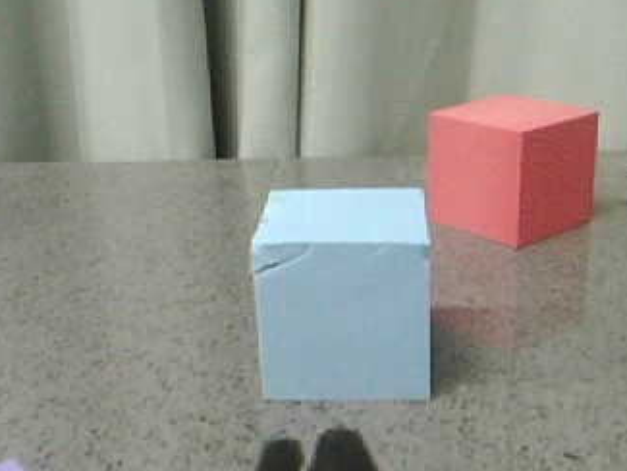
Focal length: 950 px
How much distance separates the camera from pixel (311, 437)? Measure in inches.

Estimated at 12.4in.

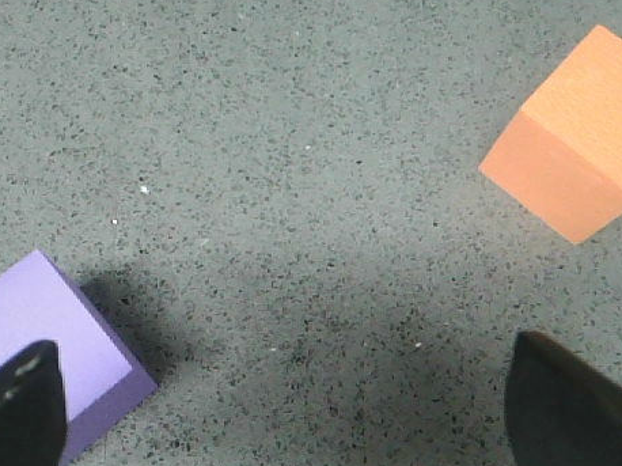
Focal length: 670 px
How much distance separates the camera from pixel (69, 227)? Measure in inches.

Estimated at 12.4in.

